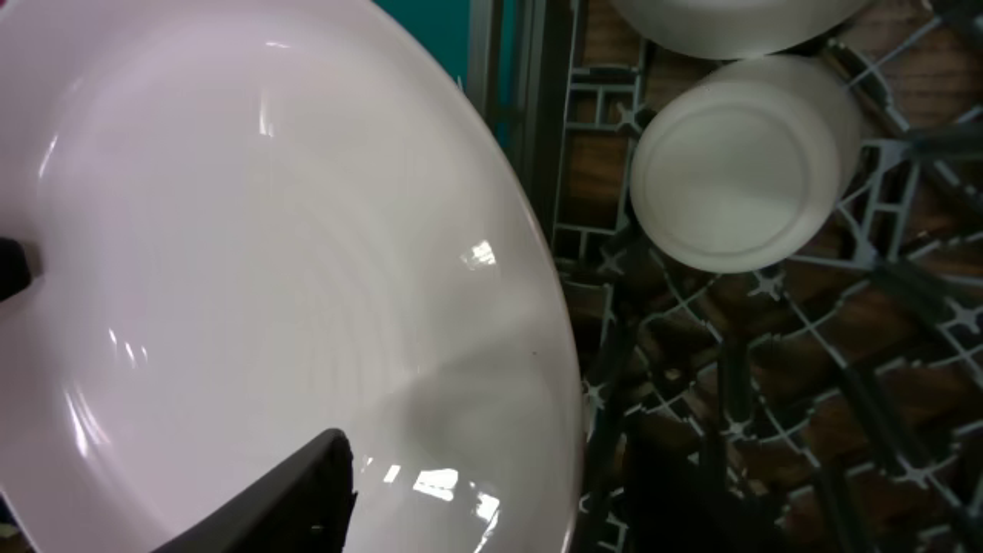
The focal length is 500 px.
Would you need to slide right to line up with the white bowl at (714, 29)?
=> Yep
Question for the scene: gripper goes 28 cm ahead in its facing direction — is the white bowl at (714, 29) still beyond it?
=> Nope
